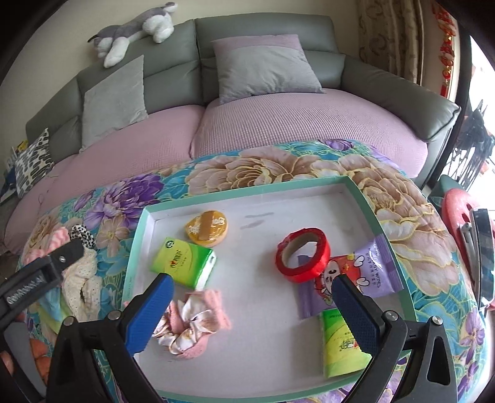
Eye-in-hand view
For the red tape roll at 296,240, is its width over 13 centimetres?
Nope.
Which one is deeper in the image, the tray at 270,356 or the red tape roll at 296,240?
The red tape roll.
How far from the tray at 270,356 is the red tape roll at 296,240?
4.8 inches.
